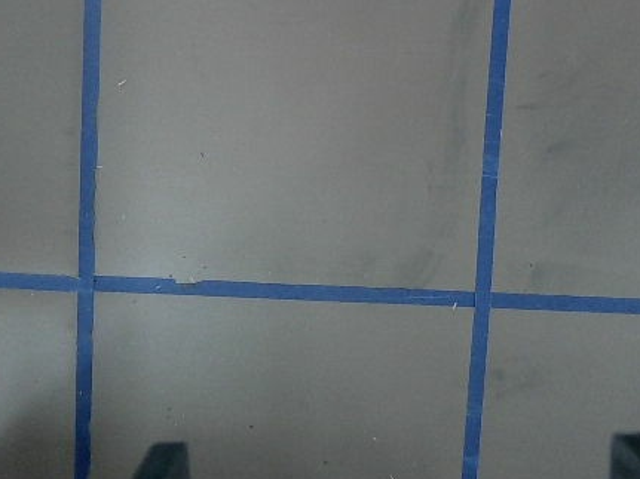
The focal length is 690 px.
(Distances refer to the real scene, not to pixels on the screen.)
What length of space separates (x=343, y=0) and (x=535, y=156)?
0.148 metres

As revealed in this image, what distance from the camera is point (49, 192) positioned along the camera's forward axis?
16.48 inches

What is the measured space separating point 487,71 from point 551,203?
0.089m

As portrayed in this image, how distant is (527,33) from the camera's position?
400 mm

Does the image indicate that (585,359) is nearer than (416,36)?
No

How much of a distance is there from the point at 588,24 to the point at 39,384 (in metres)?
0.400

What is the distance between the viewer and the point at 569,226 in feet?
1.371

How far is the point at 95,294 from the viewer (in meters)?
0.428

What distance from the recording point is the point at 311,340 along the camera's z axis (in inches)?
16.95

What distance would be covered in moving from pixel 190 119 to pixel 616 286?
28.0 cm

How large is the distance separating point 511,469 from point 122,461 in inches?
9.66

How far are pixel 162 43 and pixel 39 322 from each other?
0.186 meters

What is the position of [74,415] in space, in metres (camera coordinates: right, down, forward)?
(-0.152, 0.110, 0.440)

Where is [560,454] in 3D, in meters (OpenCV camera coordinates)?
(0.153, 0.136, 0.440)

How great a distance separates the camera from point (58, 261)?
425mm

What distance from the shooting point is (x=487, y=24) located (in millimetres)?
400

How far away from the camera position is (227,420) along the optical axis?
439 millimetres

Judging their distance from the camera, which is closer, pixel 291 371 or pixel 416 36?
pixel 416 36

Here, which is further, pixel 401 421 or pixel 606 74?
pixel 401 421

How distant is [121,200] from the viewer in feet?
1.374

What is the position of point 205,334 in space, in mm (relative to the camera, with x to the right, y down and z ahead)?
(-70, 58, 431)
